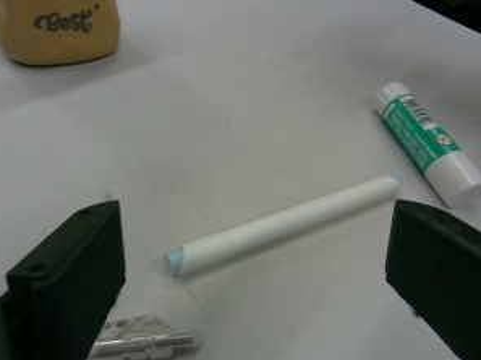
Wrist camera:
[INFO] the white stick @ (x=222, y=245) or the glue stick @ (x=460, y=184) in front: white stick
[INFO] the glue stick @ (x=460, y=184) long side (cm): 9.8
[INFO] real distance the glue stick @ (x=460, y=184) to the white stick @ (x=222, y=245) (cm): 14.9
